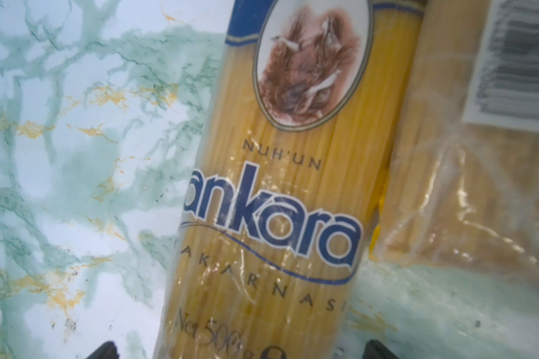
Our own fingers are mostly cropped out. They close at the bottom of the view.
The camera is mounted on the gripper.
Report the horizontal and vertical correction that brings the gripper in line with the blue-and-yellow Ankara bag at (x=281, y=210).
0.6 inches right, then 1.9 inches up.

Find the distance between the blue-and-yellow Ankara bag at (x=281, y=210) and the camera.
3.4 inches.

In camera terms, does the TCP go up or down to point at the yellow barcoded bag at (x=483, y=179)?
Up.

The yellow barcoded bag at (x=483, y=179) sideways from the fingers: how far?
2.6 inches right.

